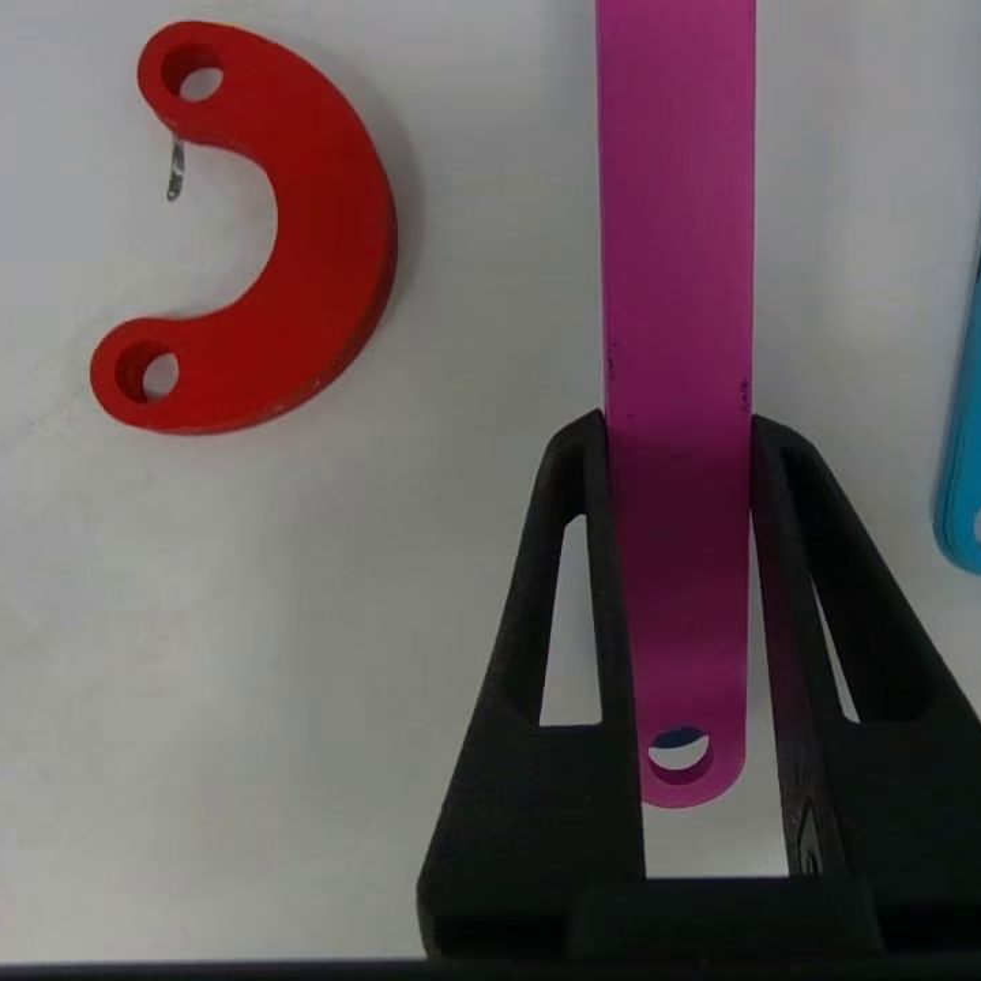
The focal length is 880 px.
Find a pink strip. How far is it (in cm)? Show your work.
Position in the image: (677, 274)
Edges: (605, 404), (751, 404)
Apparent size = 751 - 605 = 146 px
True size: about 1.9 cm
Distance = focal length * true size / apparent size = 880 * 1.9 / 146 = 11.5 cm
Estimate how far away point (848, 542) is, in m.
0.102
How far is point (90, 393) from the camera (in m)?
0.149
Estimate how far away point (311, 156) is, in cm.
14.6
